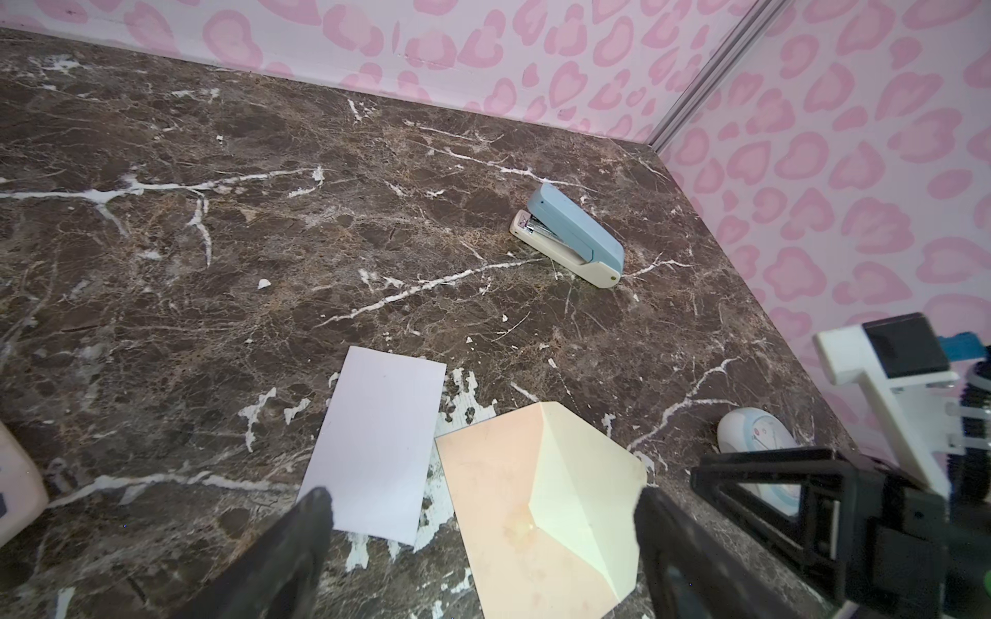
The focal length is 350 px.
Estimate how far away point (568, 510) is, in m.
0.303
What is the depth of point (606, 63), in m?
0.604
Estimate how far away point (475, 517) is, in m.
0.275
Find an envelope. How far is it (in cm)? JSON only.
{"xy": [545, 484], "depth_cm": 30.7}
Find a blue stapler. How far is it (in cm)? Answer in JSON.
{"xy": [555, 228], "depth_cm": 42.4}
